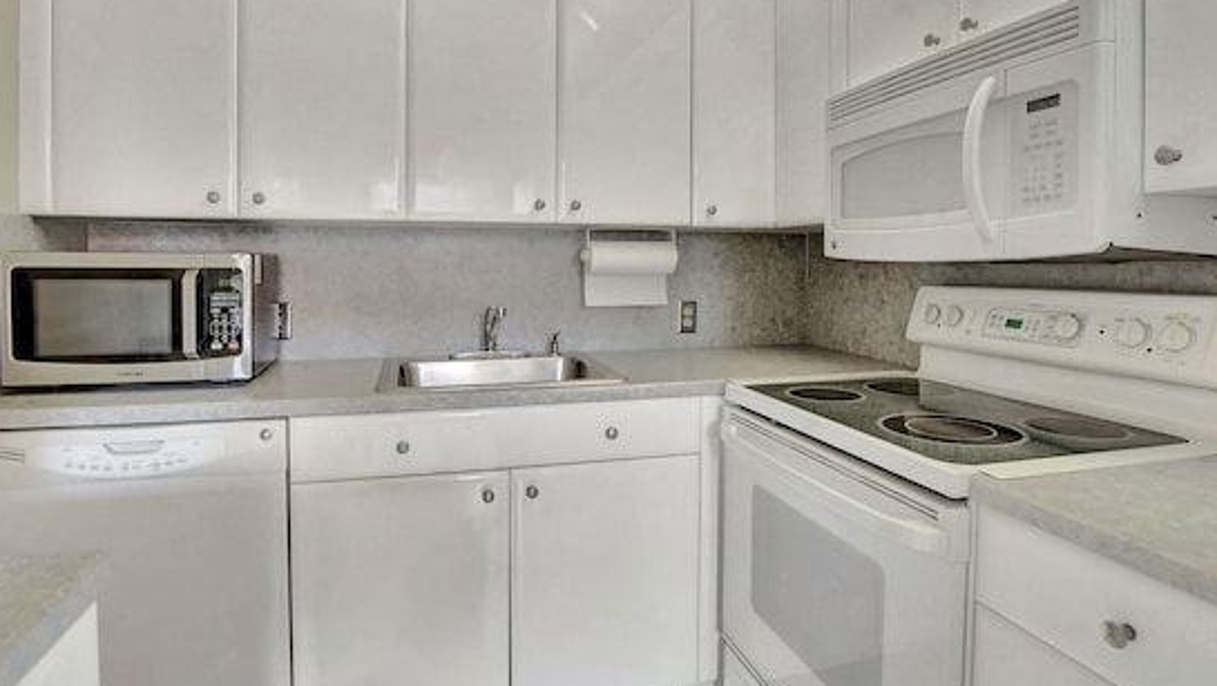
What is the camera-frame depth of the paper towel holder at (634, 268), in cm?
223.0
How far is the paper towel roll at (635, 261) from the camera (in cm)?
219.1
